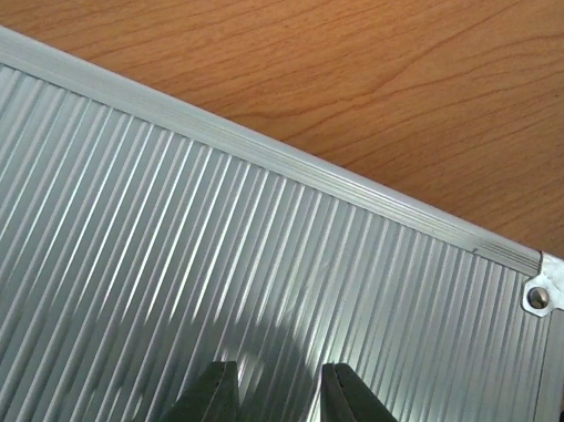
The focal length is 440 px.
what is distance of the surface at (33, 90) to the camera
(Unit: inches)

~4.3 inches

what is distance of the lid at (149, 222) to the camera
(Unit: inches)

~4.2 inches

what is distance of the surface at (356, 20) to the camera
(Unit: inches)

~7.7 inches

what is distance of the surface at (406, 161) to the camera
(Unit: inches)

~7.4 inches

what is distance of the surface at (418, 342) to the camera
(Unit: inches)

~4.4 inches

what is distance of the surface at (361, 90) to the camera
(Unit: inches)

~7.4 inches

